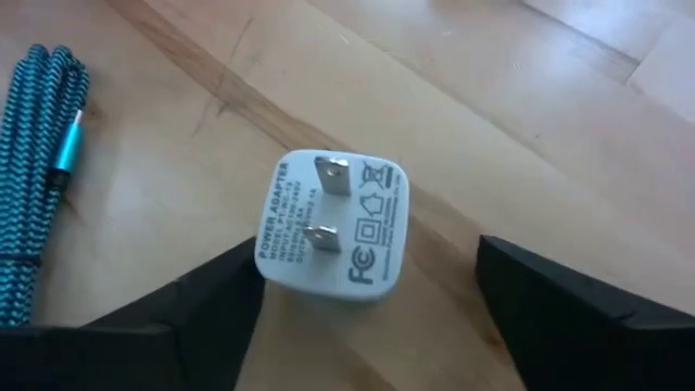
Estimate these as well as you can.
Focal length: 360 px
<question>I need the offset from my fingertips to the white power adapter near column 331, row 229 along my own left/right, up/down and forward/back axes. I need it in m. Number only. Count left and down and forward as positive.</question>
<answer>(+0.01, -0.02, -0.03)</answer>
